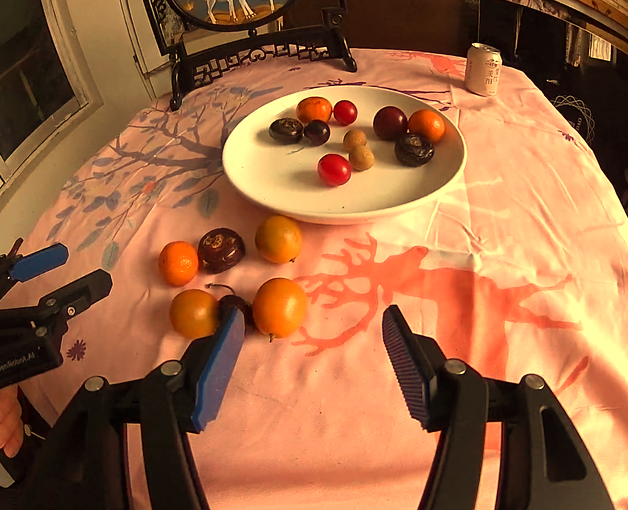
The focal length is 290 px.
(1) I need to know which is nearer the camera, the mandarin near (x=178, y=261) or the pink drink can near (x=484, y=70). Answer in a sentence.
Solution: Between the mandarin near (x=178, y=261) and the pink drink can near (x=484, y=70), the lens is nearest to the mandarin.
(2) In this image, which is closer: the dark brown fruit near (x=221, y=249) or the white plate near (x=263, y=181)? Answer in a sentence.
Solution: In the depth comparison of the dark brown fruit near (x=221, y=249) and the white plate near (x=263, y=181), the closer one is the dark brown fruit.
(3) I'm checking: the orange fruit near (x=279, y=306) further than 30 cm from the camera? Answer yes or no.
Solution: No.
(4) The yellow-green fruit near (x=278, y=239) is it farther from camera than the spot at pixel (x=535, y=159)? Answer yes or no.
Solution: No.
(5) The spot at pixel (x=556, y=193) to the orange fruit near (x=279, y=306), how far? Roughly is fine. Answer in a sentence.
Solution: A straight line from the spot at pixel (x=556, y=193) to the orange fruit near (x=279, y=306) would be 31 cm long.
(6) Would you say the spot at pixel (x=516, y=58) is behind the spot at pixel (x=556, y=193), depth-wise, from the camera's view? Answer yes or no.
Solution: Yes.
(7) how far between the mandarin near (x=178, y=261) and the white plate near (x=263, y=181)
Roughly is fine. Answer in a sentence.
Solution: The distance from the mandarin near (x=178, y=261) to the white plate near (x=263, y=181) is 12 cm.
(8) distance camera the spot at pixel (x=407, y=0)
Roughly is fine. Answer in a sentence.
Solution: Along the camera's viewing axis, the spot at pixel (x=407, y=0) is 74 cm out.
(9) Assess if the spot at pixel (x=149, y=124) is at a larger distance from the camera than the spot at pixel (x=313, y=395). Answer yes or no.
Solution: Yes.
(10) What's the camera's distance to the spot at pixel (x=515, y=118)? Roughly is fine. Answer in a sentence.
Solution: Along the camera's viewing axis, the spot at pixel (x=515, y=118) is 32 cm out.
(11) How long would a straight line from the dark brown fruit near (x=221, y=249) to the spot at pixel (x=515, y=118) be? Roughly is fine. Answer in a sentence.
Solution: Taking depth into account, the dark brown fruit near (x=221, y=249) and the spot at pixel (x=515, y=118) are 44 cm apart.
